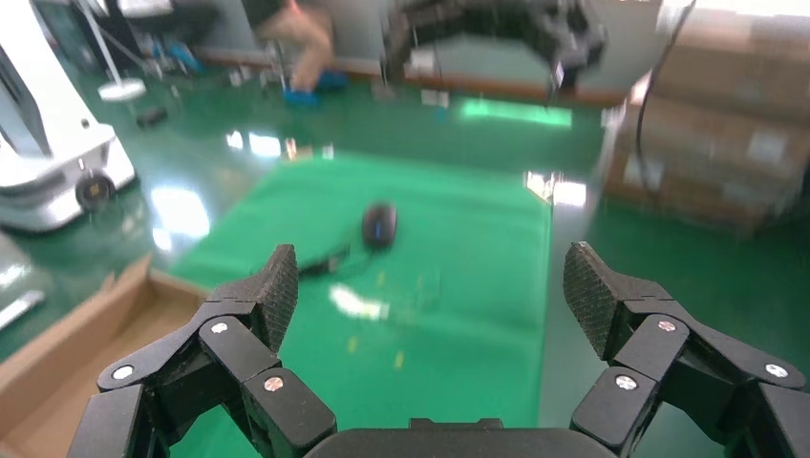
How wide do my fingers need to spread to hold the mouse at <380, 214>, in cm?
5.9 cm.
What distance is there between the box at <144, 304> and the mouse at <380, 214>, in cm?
38.8 cm.
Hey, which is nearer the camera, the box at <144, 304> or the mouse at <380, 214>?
The box.
